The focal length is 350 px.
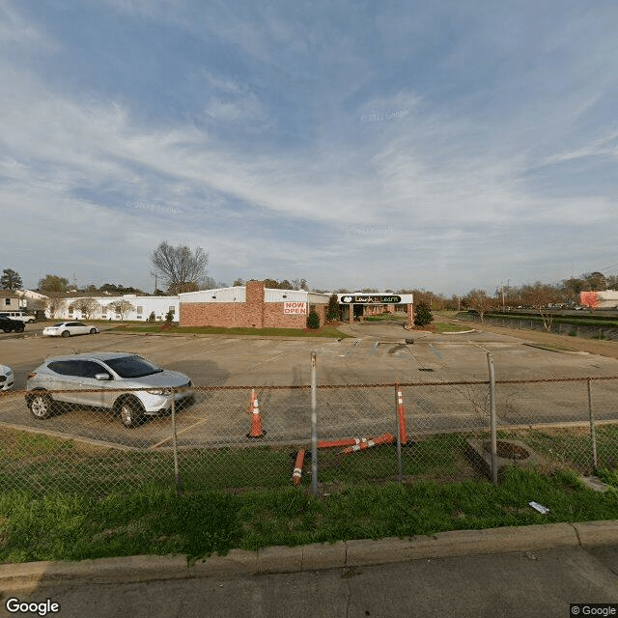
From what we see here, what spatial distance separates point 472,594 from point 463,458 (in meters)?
2.85

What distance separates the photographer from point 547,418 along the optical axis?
27.0 ft

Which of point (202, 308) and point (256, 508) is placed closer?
point (256, 508)

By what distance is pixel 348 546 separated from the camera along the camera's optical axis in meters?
3.53

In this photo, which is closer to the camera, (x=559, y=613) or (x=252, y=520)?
(x=559, y=613)

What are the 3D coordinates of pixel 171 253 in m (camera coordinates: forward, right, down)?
(72.38, -28.18, -11.37)

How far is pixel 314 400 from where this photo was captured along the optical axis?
4.72 metres

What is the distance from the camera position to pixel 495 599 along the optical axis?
121 inches

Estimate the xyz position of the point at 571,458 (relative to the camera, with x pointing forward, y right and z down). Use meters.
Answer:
(5.79, 4.29, 2.44)

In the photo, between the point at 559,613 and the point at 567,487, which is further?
the point at 567,487

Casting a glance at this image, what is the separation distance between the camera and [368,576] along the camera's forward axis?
11.0ft

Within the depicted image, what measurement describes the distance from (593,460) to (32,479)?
8.38 meters

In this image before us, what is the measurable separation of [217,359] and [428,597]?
16253mm

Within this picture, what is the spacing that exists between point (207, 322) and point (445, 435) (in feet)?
111

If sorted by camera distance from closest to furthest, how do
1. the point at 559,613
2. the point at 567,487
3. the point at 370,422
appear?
the point at 559,613
the point at 567,487
the point at 370,422

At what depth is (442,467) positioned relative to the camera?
5.42 meters

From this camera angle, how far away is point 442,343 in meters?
26.1

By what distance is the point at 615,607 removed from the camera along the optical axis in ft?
9.79

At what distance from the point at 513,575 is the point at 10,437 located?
852cm

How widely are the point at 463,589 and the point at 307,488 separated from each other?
214 centimetres

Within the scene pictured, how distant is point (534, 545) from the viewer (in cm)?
372

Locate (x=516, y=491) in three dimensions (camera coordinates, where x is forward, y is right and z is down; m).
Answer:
(4.50, 2.64, 2.33)

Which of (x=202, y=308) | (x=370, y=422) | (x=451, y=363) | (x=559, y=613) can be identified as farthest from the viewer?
(x=202, y=308)
